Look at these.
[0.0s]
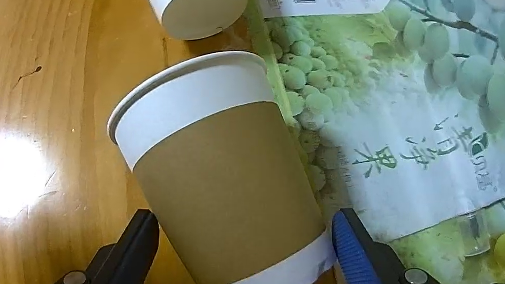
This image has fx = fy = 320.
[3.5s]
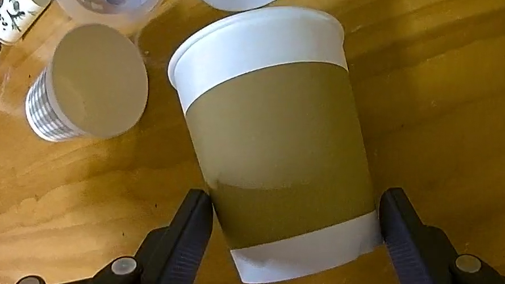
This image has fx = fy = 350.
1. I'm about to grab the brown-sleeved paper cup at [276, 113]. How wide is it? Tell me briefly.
About 6 centimetres across.
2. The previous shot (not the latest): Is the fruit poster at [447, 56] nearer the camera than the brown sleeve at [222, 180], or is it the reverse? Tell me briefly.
The brown sleeve is the nearer one.
